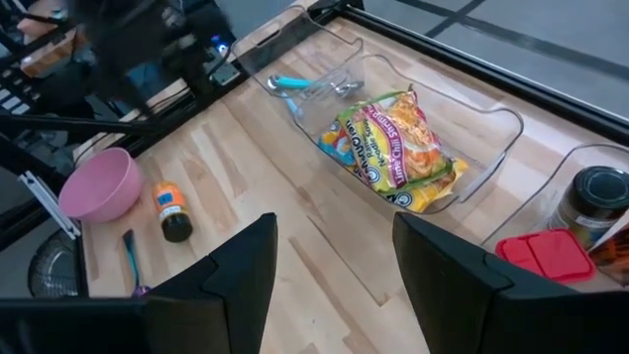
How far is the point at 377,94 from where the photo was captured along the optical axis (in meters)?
0.585

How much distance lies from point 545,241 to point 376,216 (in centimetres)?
20.1

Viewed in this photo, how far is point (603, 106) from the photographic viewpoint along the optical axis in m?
1.375

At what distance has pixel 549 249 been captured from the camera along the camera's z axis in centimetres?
28.5

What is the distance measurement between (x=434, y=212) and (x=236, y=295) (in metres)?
0.401

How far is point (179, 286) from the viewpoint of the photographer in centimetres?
6.1

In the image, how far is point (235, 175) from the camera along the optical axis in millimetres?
579

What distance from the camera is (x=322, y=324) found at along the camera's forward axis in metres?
0.391

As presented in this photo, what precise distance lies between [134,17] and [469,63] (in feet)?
1.622

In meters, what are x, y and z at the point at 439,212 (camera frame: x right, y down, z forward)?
(0.164, 0.047, 0.425)

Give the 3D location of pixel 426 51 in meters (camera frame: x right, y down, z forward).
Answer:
(0.209, -0.235, 0.601)

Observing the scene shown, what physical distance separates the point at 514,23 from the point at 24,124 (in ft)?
7.268

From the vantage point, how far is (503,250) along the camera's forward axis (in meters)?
0.297

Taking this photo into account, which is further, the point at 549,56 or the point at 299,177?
the point at 549,56

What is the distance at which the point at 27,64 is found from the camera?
1310 mm

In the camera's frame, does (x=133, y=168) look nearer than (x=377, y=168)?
No

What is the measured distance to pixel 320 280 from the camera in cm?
42.3

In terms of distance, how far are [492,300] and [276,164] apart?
1.676 ft

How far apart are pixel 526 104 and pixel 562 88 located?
1339mm

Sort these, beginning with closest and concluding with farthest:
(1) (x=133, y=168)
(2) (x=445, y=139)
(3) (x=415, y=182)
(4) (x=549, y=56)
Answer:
1. (3) (x=415, y=182)
2. (2) (x=445, y=139)
3. (1) (x=133, y=168)
4. (4) (x=549, y=56)

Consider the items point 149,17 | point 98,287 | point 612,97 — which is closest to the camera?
point 149,17

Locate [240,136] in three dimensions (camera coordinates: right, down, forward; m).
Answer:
(-0.146, -0.080, 0.634)

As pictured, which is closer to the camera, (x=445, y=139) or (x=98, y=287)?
(x=445, y=139)
